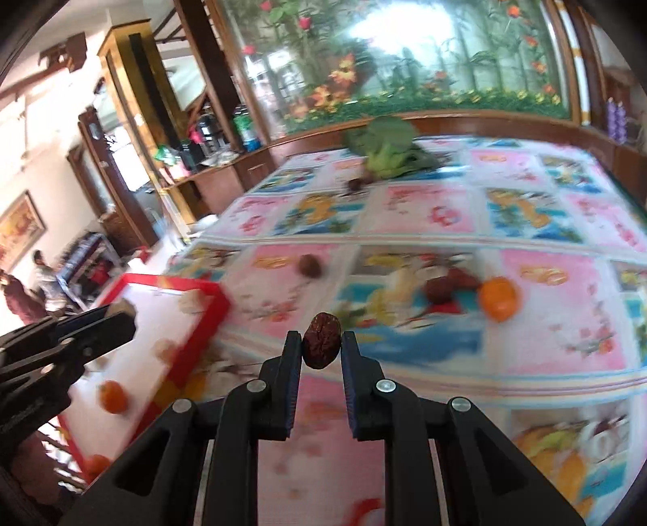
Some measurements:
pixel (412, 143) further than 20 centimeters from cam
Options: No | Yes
Yes

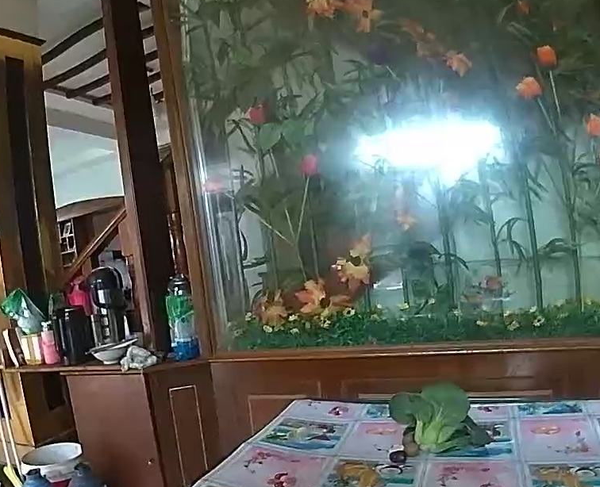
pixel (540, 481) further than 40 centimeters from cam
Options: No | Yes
Yes

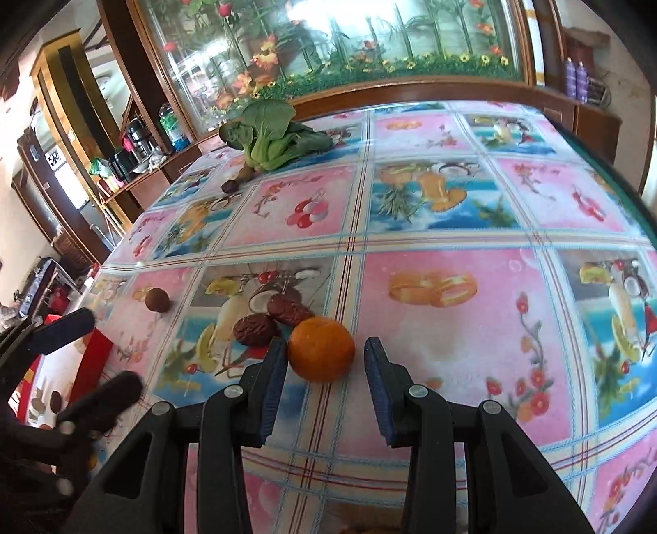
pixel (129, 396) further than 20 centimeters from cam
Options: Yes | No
No

